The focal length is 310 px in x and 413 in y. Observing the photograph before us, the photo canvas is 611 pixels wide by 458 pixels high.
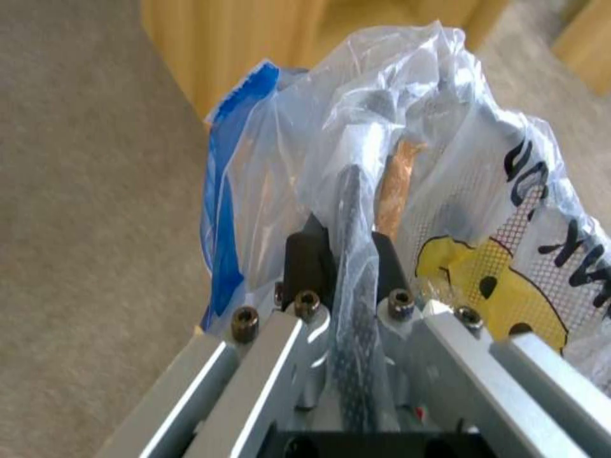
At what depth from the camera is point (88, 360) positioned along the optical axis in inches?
15.18

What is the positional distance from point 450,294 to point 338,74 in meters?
0.16

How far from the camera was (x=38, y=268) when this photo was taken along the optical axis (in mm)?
405

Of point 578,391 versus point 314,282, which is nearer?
point 578,391

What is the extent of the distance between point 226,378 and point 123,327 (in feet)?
1.32

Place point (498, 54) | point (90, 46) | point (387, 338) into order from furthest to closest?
point (498, 54) → point (90, 46) → point (387, 338)

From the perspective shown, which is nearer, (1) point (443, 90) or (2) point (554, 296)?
(1) point (443, 90)

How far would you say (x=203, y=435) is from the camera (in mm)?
61

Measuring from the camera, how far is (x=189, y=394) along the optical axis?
0.07 metres

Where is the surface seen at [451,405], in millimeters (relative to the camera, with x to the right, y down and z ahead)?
(37, 33, 76)

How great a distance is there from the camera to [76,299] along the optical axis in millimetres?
405

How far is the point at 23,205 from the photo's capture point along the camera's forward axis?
1.399 ft

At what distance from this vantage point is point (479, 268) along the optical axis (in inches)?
8.62

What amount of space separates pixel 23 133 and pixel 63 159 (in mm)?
65

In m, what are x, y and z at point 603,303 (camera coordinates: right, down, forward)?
(0.182, 0.034, 0.183)

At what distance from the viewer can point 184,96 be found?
1.866 feet

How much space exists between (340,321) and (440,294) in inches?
6.31
